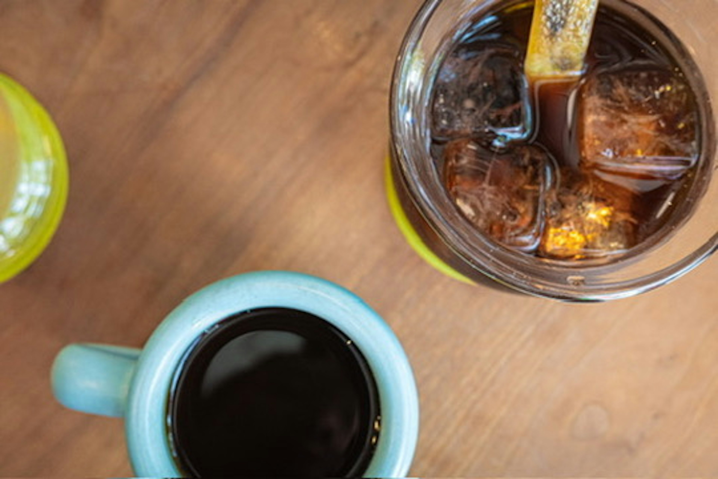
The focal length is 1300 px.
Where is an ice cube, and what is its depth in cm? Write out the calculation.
Position in the image: (638, 123)
Endpoints: (579, 103), (696, 142)
Span in the image = sqrt((696 - 579)^2 + (142 - 103)^2) = 123 px
Real span: about 3.6 cm
Distance = focal length * real span / span in the image = 1300 * 3.6 / 123 = 38.0 cm
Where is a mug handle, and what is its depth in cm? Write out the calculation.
Position in the image: (94, 378)
Endpoints: (51, 381), (133, 375)
Span in the image = sqrt((133 - 51)^2 + (381 - 375)^2) = 82 px
Real span: about 2.3 cm
Distance = focal length * real span / span in the image = 1300 * 2.3 / 82 = 36.5 cm
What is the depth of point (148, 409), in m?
0.349
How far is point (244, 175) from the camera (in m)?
0.413
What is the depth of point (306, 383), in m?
0.396
